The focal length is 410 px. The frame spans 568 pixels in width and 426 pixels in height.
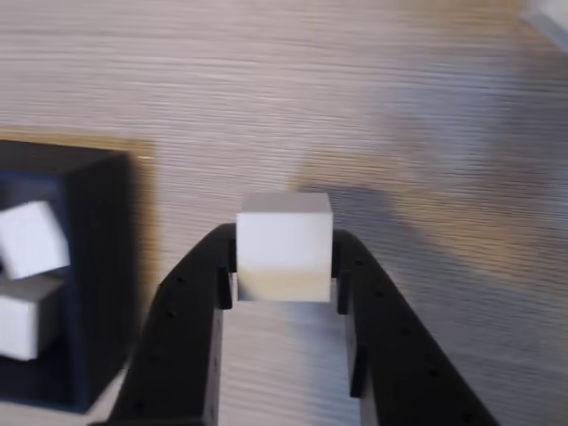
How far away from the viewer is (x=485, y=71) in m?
0.15

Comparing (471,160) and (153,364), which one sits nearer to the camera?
(153,364)

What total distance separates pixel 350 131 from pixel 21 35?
7.11 inches

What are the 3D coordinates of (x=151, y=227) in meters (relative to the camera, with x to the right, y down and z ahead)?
(-0.056, 0.012, 0.176)

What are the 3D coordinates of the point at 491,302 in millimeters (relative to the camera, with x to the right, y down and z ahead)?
(96, 45, 155)

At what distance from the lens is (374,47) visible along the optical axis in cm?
15.2

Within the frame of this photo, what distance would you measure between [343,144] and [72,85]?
132mm

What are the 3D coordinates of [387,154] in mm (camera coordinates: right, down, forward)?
(45, -19, 158)

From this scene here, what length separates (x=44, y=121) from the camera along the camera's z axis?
0.18 metres

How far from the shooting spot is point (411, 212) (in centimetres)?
15.9

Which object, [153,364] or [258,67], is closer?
[153,364]

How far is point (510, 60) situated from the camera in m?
0.14

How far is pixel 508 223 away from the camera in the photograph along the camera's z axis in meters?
0.15

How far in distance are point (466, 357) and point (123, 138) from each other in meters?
0.19

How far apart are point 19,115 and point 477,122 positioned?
22.2 cm

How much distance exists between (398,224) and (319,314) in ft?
0.17

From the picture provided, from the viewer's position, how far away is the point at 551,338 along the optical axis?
0.15 metres

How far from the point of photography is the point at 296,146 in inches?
6.38

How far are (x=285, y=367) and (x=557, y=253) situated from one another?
0.452ft

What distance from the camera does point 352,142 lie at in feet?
0.52
